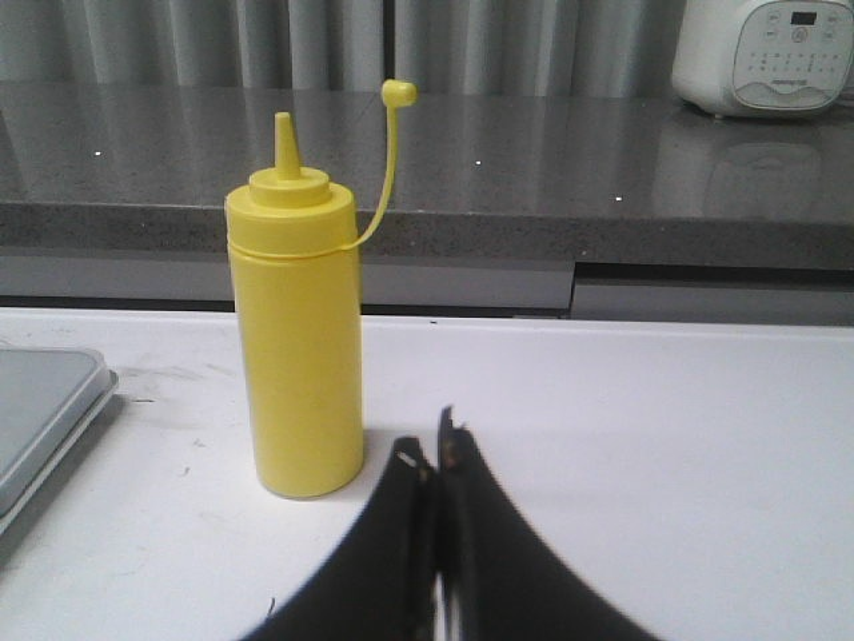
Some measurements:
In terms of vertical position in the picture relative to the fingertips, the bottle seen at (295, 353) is further up.
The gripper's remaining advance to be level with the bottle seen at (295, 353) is 19cm.
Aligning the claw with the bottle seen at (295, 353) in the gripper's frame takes 7cm to the left and 6cm down.
